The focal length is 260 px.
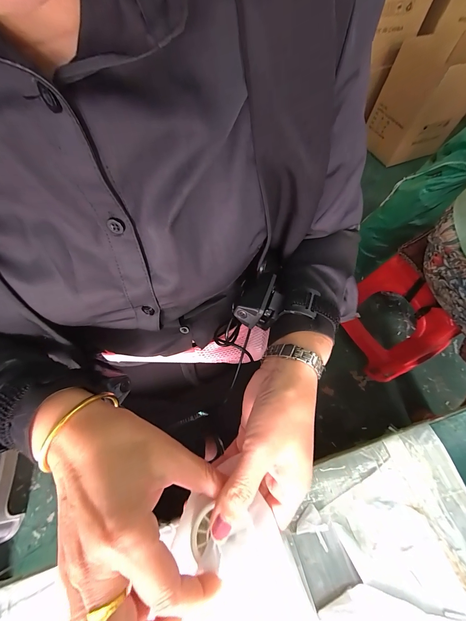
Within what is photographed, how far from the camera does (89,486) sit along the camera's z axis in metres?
0.160

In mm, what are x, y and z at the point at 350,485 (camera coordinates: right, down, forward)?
(116, 173, 252)

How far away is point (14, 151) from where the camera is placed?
0.126 meters

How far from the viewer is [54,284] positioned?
0.573 ft

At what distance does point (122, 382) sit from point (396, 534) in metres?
0.295

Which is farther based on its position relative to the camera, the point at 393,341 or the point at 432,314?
the point at 393,341

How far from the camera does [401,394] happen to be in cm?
102.6

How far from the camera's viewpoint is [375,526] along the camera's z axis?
237mm

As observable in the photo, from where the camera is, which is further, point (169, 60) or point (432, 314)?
point (432, 314)

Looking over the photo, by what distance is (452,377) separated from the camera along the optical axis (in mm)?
1080

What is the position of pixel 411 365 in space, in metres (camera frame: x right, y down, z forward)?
(0.663, 0.204, 0.949)

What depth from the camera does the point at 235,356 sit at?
1.134 ft

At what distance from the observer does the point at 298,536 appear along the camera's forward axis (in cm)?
23.2

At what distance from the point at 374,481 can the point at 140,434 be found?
0.764 ft

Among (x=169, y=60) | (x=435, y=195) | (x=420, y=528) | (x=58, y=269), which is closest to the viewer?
(x=169, y=60)

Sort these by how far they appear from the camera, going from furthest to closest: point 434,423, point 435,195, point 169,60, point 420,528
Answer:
point 435,195 → point 434,423 → point 420,528 → point 169,60

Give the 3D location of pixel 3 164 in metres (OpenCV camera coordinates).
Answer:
(-0.117, -0.074, 0.130)

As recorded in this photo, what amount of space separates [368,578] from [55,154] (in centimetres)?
38.0

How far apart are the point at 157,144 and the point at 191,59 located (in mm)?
41

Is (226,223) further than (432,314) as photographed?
No

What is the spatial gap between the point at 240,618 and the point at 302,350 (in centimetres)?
20.5

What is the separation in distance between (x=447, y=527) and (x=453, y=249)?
0.588 meters

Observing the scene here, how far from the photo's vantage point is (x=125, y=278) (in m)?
0.188
